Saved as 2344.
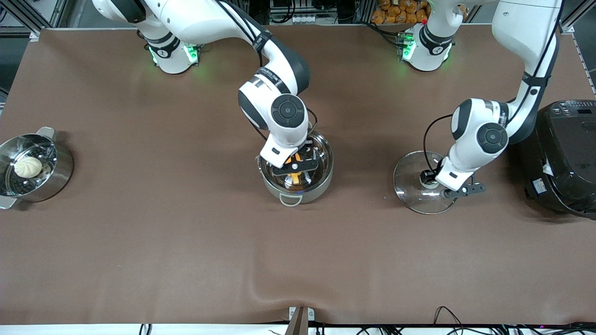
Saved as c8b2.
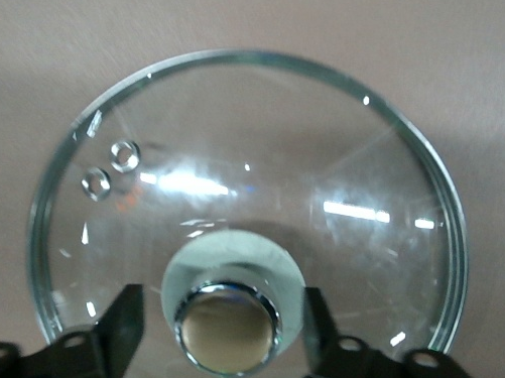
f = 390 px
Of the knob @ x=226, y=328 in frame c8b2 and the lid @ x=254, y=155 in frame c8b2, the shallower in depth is the knob.
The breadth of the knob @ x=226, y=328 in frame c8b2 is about 3.6 centimetres.
